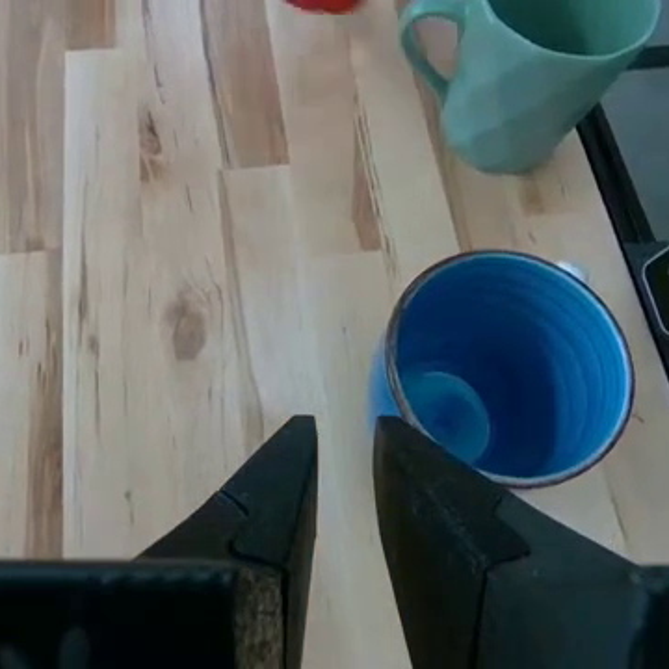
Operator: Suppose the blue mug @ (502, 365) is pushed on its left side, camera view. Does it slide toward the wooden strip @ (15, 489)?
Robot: No
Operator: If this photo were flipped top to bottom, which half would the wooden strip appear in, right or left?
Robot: Left
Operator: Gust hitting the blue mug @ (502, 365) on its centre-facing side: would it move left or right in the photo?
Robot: Right
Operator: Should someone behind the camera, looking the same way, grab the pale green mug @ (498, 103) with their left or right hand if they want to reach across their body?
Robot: Left
